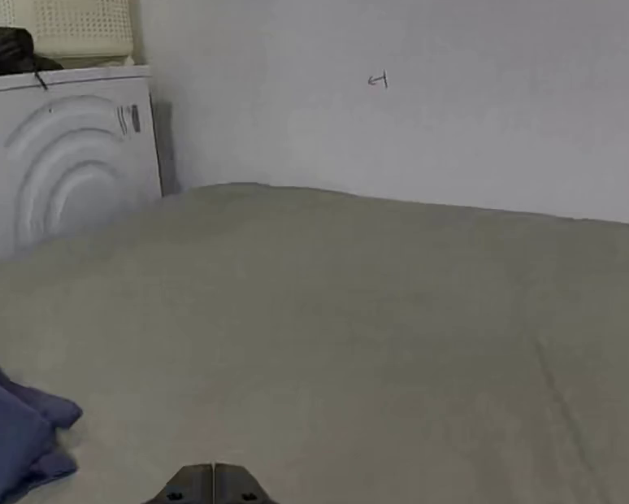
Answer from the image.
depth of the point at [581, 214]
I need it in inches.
35.5 in
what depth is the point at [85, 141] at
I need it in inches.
37.6 in
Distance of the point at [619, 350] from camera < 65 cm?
yep
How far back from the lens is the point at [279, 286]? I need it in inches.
21.6 in
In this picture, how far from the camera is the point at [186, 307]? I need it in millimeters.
493 mm
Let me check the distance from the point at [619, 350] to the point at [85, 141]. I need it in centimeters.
105.8 cm
